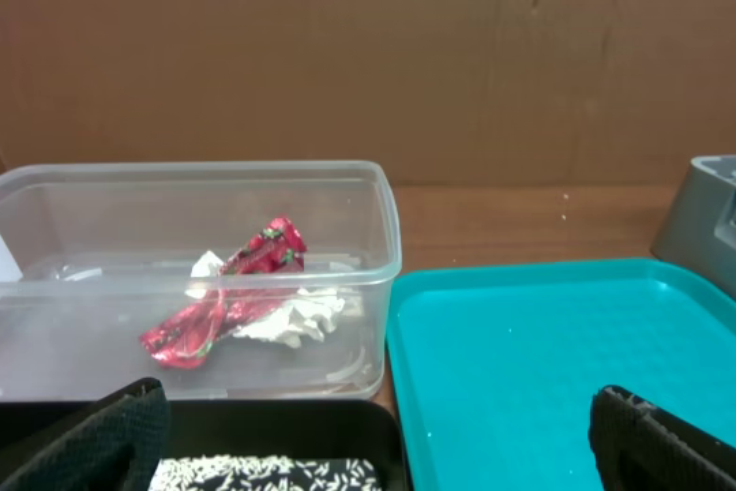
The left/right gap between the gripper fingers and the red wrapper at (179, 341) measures 0.124 metres left.
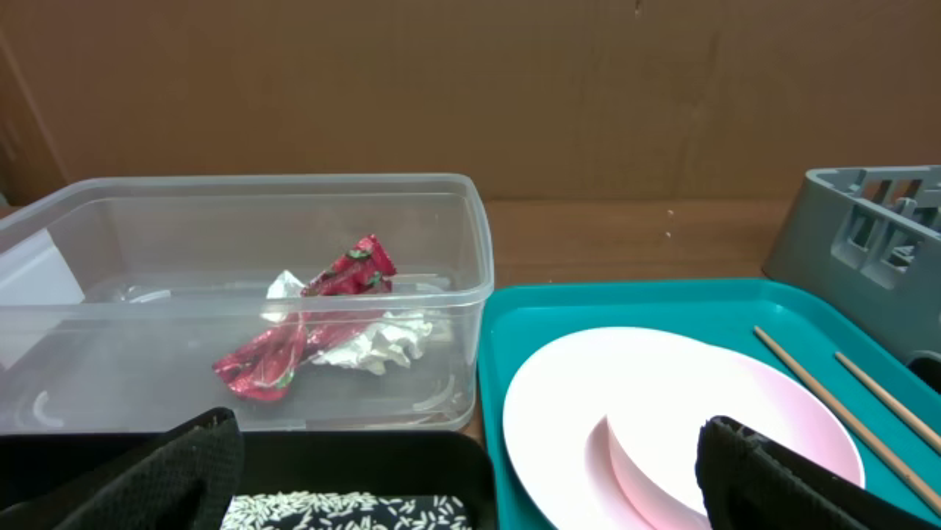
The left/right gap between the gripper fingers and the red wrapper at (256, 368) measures 0.118 metres left.
